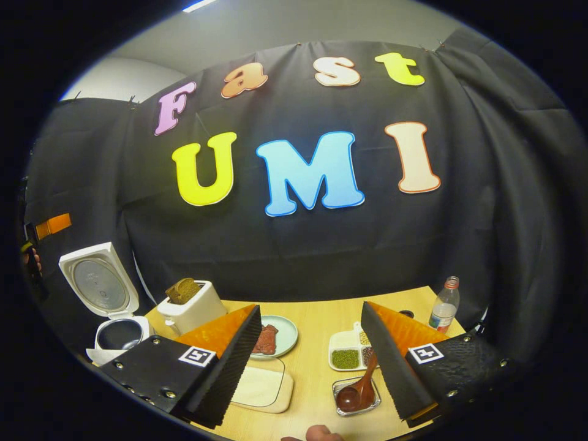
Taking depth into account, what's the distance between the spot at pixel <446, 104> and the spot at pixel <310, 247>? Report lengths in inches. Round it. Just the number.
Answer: 37
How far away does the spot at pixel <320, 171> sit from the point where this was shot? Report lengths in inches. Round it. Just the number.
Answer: 25
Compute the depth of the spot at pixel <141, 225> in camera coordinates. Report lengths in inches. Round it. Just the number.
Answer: 29
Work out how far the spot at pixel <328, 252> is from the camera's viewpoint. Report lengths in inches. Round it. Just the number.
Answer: 26
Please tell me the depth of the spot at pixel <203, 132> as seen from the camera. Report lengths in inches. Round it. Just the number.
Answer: 27
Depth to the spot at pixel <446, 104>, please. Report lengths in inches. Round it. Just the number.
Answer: 20
